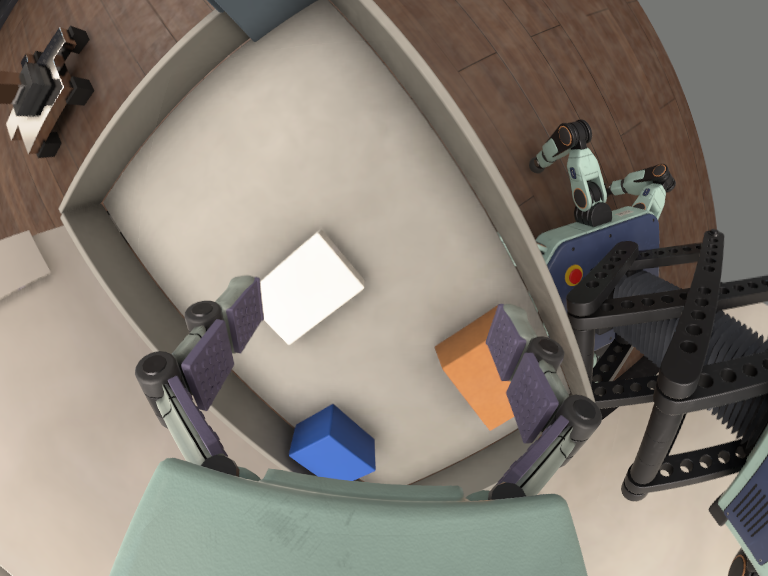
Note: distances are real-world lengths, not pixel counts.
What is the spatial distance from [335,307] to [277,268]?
0.193 ft

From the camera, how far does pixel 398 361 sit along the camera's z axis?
1.012ft

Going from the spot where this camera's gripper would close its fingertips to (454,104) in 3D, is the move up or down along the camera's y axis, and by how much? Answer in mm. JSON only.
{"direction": "up", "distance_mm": 128}

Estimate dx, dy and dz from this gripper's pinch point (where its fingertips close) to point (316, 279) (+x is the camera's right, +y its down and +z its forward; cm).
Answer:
(-5.2, -1.7, 11.4)

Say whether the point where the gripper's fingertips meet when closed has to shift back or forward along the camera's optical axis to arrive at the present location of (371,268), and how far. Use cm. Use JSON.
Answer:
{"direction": "forward", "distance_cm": 13.4}

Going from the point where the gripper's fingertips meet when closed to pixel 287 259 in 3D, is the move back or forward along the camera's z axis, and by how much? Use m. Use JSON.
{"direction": "forward", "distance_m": 0.107}

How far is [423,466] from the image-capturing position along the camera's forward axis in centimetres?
37.1

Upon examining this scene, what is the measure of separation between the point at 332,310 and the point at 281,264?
0.058 meters

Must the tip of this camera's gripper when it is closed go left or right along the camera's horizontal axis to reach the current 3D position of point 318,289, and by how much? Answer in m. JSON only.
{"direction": "left", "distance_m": 0.051}

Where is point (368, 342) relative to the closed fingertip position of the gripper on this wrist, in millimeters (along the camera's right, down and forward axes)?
(-12, 42, 159)

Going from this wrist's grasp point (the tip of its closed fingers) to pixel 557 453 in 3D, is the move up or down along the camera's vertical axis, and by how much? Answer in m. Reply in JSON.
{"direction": "down", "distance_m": 0.037}

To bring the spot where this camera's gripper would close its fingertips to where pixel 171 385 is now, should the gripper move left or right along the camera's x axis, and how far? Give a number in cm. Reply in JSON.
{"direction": "left", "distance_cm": 5.7}

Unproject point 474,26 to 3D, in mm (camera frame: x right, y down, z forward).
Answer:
(249, -719, 631)

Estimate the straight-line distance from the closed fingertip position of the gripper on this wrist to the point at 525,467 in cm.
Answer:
9.2

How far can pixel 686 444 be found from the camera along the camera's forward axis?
64.1 centimetres

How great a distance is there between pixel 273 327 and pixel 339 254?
0.291 feet

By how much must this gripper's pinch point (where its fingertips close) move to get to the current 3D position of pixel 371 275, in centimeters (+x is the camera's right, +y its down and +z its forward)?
(-0.8, -2.1, 13.6)

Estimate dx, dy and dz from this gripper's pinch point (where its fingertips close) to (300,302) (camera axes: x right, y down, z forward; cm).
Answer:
(-6.8, 0.2, 12.0)

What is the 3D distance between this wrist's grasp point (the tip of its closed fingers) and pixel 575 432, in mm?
94

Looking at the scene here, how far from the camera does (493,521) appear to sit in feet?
0.130
